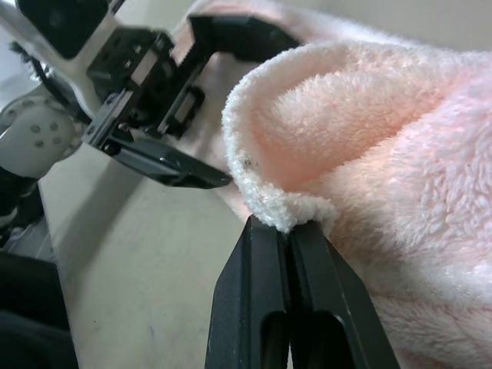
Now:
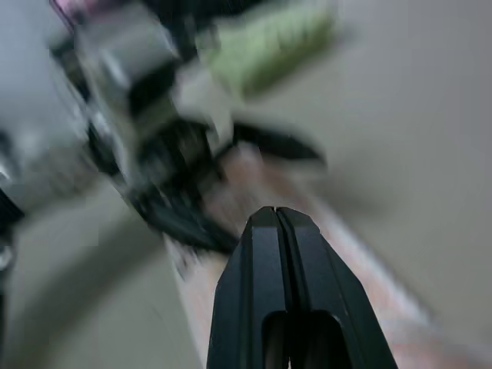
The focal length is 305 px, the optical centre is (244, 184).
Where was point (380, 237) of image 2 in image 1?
[376, 14]
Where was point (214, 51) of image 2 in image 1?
out of view
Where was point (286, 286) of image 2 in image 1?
on the gripper
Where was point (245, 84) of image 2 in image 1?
out of view
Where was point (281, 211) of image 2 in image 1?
on the gripper
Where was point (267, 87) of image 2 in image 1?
out of view
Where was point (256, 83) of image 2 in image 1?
out of view
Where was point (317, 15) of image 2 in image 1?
out of view
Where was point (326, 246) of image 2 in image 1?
on the gripper
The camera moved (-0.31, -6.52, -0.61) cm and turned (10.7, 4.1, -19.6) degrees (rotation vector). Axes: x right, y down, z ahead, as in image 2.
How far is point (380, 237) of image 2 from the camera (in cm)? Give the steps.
Same point in image 1: (376, 14)
Lens distortion: small
Corrected for the turn = (376, 14) rotated by (-10.7, -4.1, 19.6) degrees = (379, 129)
Shift in y = 129 - 237 = -108 px
Pixels from centre = 129 - 184 = -55 px
Depth = (focal length * move down - pixels from centre * move ahead) / shift = (305 * (-6.52) - (-55) * (-0.61)) / (-108) = (-1988.6 - 33.55) / (-108) = -2022.15 / (-108) = 18.7 cm
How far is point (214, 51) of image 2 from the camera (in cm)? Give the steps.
Same point in image 1: out of view, so can't triangulate
Depth by eye: about 39.5 cm
